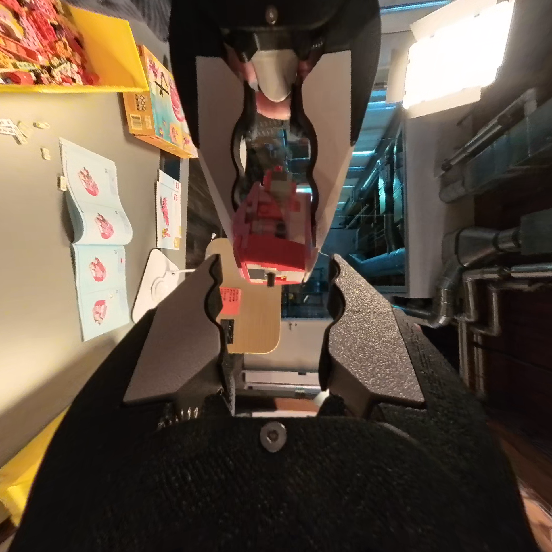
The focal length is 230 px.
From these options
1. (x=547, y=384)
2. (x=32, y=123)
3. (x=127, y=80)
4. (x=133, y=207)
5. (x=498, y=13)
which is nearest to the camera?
(x=32, y=123)

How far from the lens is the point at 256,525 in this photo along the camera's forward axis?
0.039m

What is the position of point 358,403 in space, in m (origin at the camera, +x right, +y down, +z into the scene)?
(0.024, 0.036, 0.066)

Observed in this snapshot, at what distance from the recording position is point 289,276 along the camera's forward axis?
0.136 metres

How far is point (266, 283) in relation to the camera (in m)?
0.142

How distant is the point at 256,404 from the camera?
292.1 centimetres

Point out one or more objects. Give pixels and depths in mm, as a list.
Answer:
- open instruction booklet (95,239): 466 mm
- model (268,247): 126 mm
- grey table (30,268): 374 mm
- product box (158,104): 596 mm

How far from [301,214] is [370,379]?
100mm

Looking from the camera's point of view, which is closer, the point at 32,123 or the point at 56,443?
the point at 56,443

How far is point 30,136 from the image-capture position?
37.1 centimetres

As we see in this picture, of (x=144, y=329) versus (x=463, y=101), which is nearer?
(x=144, y=329)

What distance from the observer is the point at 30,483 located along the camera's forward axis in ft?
1.024

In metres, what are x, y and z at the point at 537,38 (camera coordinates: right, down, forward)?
(2.306, -2.090, 2.040)

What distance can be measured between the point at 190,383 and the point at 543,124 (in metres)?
2.612

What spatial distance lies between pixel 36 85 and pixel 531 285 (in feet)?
9.754

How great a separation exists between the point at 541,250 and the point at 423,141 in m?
1.925

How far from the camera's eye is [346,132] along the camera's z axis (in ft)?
0.406

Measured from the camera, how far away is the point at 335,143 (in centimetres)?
12.6
